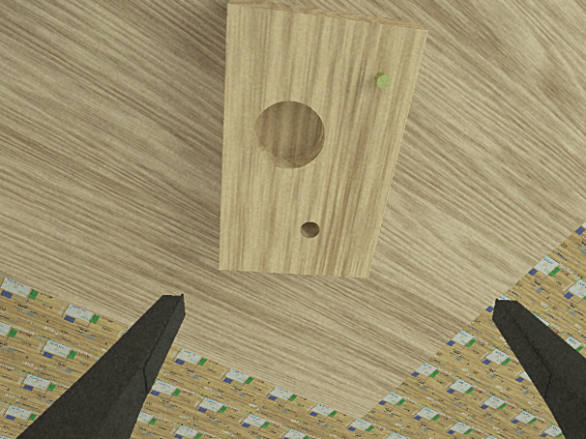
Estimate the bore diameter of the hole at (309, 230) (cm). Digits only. 1.3
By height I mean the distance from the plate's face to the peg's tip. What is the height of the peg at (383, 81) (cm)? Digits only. 0.7
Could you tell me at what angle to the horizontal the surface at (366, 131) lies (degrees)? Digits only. 0
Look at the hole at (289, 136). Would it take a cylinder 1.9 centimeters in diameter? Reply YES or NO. YES
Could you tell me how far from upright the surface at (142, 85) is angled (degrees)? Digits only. 90
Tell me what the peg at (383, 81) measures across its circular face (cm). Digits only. 0.7
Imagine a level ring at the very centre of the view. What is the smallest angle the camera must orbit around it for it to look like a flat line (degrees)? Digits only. 58
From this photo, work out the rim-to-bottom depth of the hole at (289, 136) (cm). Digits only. 1.7
